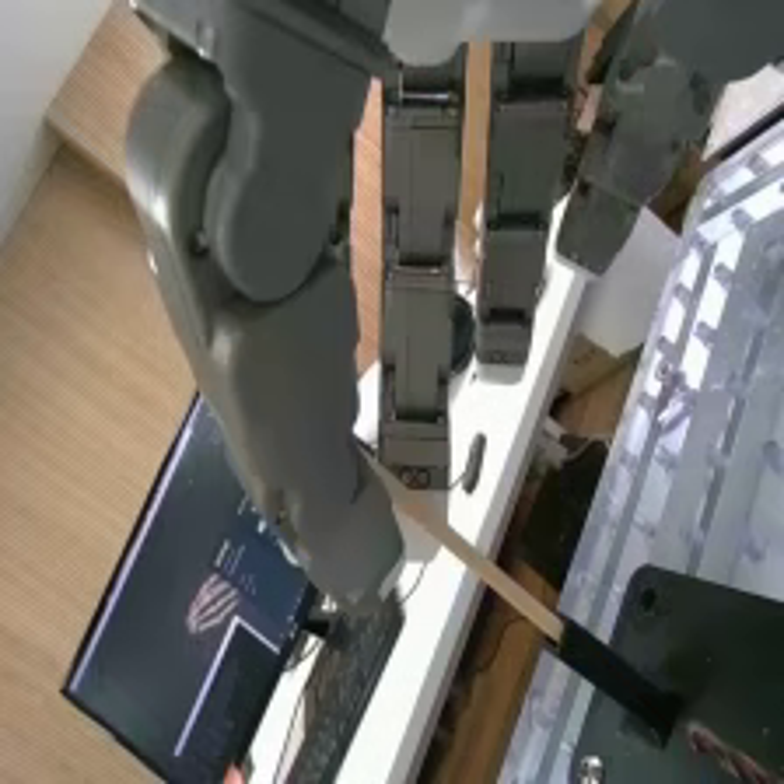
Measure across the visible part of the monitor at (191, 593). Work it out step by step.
Actual size ≈ 32.3 cm
Endpoints: (121, 562), (293, 640)
Apparent size = √((293 - 121)² + (640 - 562)²) = 189 px
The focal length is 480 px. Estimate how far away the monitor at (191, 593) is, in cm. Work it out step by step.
Distance from the camera = focal length × actual size / apparent size = 480 × 32.3 / 189 = 82.0 cm
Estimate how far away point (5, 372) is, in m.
2.361
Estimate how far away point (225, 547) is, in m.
0.848
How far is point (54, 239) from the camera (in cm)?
243.6
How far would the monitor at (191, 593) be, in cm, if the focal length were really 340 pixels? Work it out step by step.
Distance from the camera = focal length × actual size / apparent size = 340 × 32.3 / 189 = 58.1 cm
